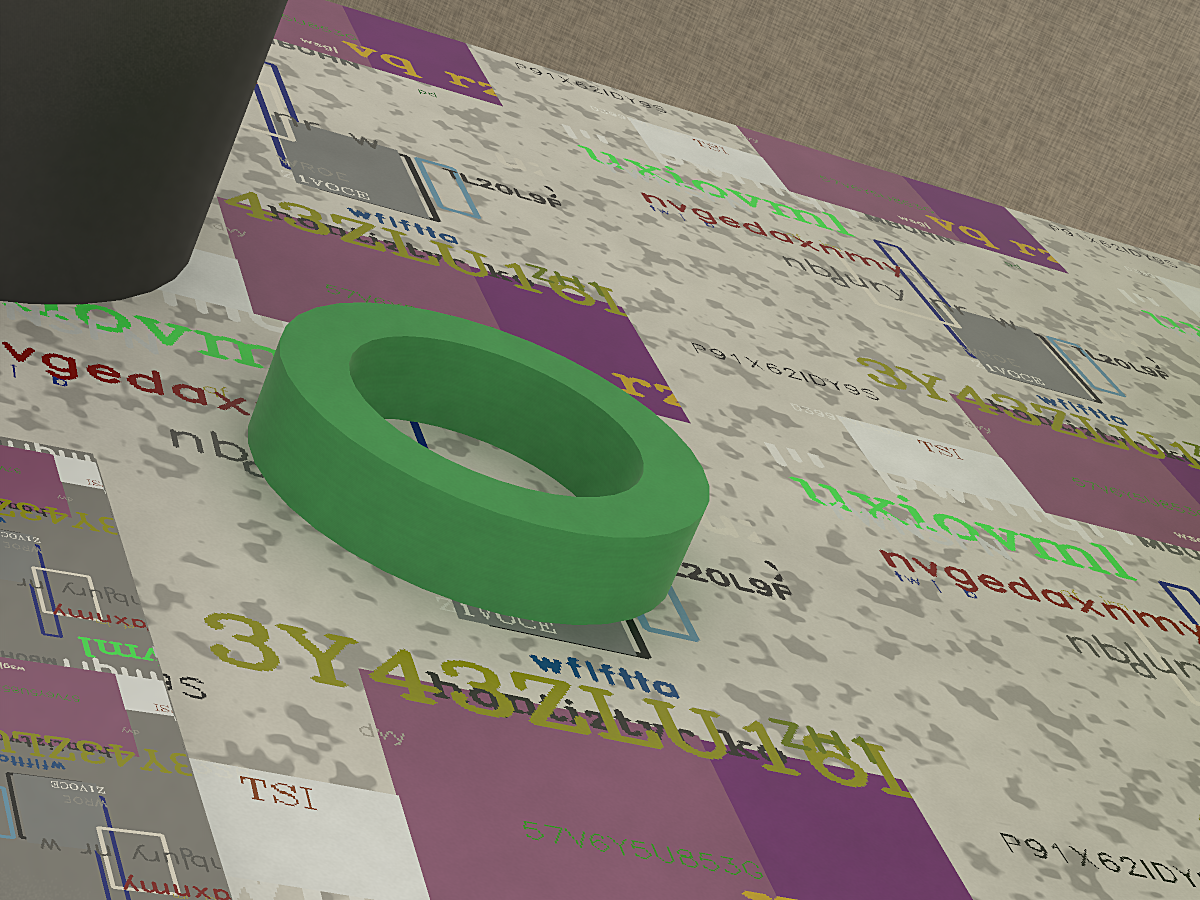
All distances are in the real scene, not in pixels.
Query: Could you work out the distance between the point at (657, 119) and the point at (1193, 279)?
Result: about 26.4 centimeters
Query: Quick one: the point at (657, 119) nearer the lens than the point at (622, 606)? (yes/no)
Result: no
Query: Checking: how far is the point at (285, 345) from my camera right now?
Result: about 60.1 centimeters
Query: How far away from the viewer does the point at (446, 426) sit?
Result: about 65.5 centimeters
